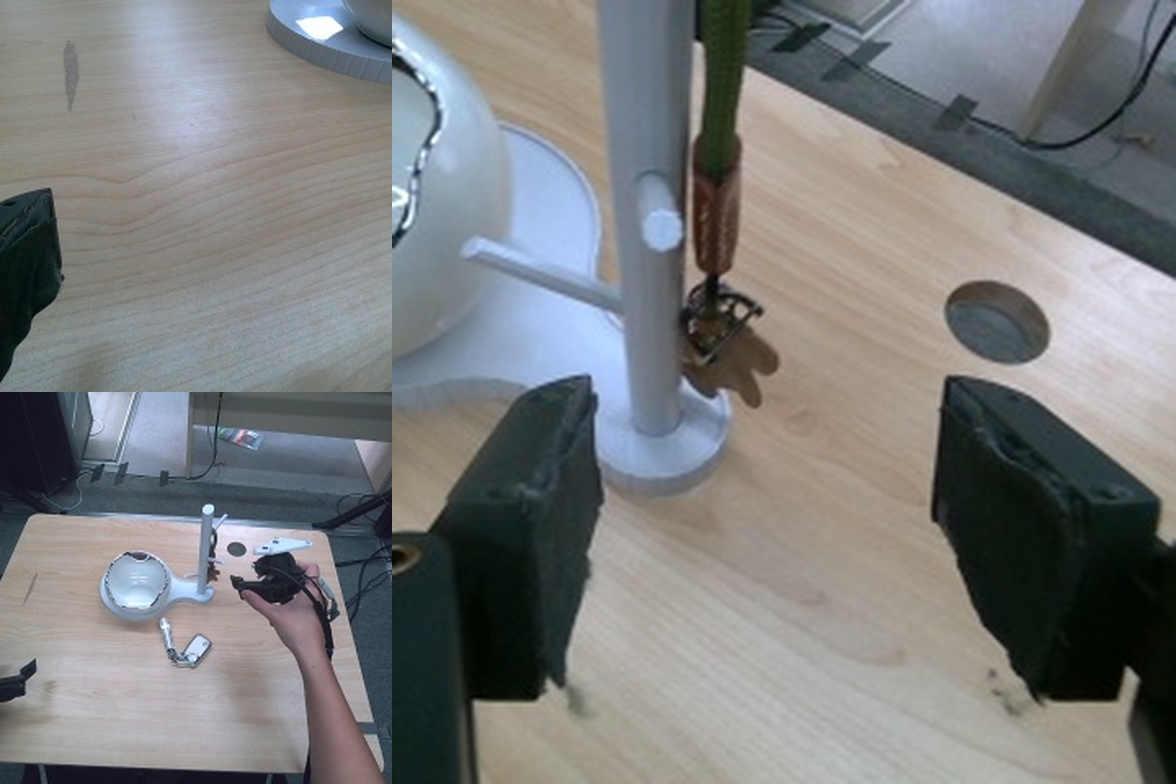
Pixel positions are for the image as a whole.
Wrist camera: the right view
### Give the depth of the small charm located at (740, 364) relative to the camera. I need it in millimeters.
roughly 227 mm

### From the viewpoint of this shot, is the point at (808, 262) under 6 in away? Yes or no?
no

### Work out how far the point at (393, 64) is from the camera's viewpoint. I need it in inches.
roughly 8.3 in

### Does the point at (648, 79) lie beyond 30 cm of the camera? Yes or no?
no

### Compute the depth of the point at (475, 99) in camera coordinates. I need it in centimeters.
roughly 23.6 cm

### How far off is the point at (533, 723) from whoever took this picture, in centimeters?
roughly 22.1 cm

